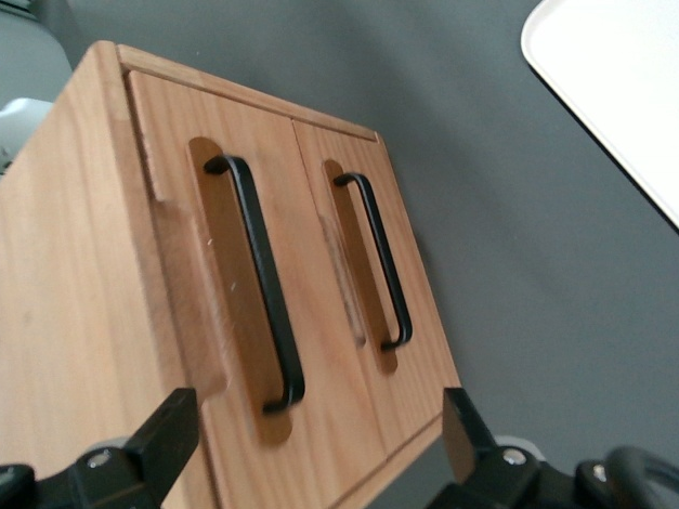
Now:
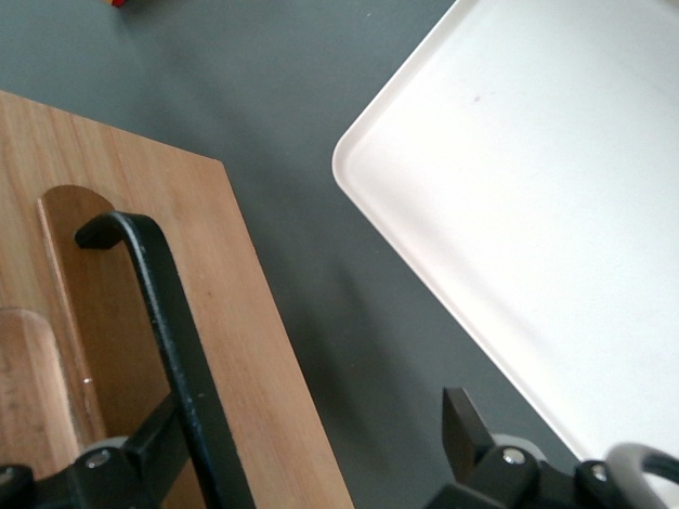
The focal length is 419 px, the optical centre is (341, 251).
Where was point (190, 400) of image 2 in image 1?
on the gripper
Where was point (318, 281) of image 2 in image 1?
[491, 155]
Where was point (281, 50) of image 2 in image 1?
out of view
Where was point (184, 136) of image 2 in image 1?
[357, 18]
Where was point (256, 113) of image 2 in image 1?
out of view
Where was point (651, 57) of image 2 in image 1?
out of view
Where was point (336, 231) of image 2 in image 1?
[516, 105]
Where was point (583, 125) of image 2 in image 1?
out of view
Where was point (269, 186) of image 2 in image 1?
[445, 64]
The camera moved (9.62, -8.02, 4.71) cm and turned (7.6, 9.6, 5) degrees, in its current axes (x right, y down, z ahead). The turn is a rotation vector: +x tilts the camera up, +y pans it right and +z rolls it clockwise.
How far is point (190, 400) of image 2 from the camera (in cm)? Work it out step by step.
In image 1: it moves with the camera, so can't triangulate
Estimated depth ≈ 12.1 cm
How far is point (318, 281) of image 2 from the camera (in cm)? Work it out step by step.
In image 1: (491, 155)
Lens distortion: small
Corrected for the turn = (491, 155) rotated by (-7.6, -9.6, -5) degrees = (407, 206)
Shift in x = 407 - 318 = 89 px
Pixels from centre = 407 - 341 = 66 px
Depth = (focal length * move right - pixels from centre * move ahead) / shift = (419 * 9.62 - 66 * 4.71) / 89 = (4030.78 - 310.86) / 89 = 3719.92 / 89 = 41.8 cm
